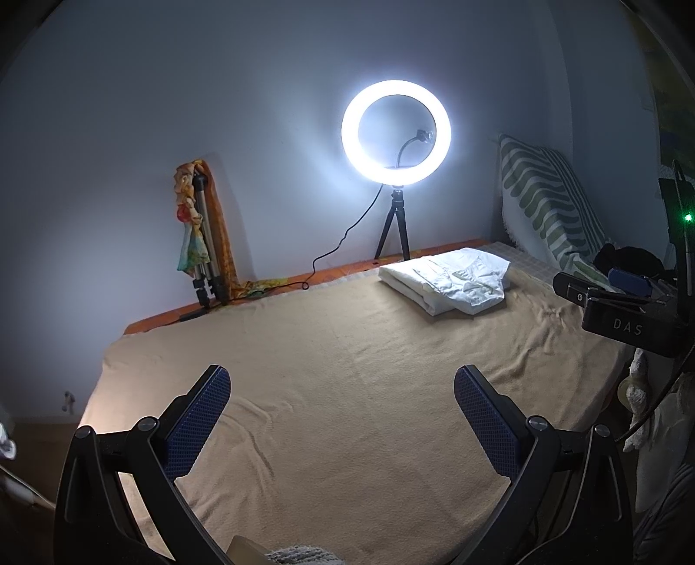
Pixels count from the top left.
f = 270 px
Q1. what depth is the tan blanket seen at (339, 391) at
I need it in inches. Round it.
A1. About 13 inches

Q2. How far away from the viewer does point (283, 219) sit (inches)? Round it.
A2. About 24 inches

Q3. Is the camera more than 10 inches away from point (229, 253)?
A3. Yes

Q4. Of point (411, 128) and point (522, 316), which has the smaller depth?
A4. Point (522, 316)

